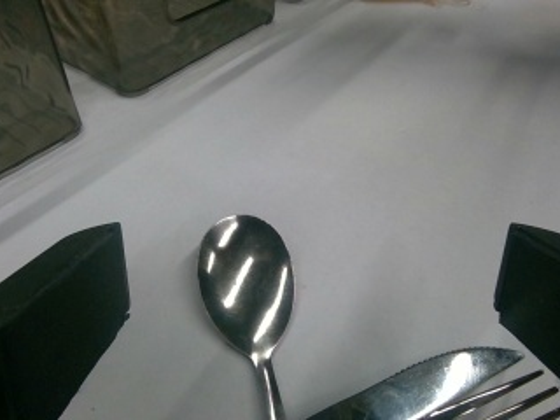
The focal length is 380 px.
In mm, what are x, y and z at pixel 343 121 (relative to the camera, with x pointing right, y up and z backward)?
(37, 52, -223)

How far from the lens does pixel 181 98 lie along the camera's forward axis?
22.0 centimetres

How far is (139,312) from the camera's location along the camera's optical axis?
0.444 ft

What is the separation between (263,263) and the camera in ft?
0.47

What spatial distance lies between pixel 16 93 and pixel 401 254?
175 mm

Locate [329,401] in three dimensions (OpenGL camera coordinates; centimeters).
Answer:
(1.6, -6.2, -12.3)

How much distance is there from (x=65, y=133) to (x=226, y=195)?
0.09m

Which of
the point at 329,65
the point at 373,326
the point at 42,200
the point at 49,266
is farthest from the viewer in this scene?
the point at 329,65

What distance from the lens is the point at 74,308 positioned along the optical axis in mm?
65

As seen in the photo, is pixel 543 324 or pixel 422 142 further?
pixel 422 142

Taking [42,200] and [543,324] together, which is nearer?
[543,324]

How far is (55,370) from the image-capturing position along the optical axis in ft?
0.20

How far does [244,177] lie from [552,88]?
24.9cm

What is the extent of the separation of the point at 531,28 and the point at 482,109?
16.9 cm

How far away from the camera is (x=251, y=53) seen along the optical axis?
0.862 feet

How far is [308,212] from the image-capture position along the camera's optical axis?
175 millimetres

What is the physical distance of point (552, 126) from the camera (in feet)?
0.81
